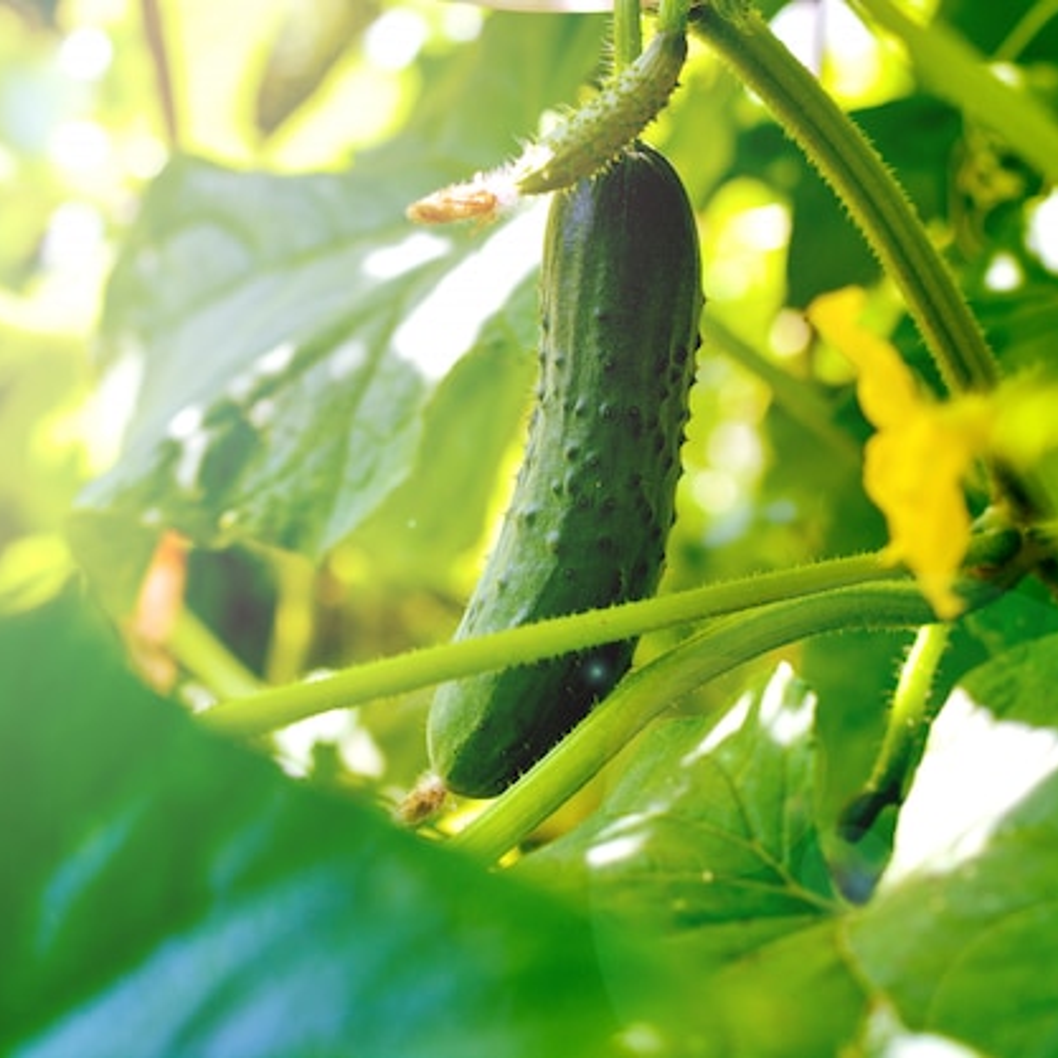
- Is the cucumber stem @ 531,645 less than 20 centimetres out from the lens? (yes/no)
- no
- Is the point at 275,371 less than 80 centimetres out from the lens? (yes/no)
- yes
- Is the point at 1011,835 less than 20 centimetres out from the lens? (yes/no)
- no
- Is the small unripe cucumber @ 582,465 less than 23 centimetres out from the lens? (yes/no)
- no
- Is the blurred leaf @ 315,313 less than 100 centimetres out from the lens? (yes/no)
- yes
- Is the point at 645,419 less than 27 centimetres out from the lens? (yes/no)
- no
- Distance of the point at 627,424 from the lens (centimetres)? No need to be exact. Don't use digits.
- forty-five centimetres
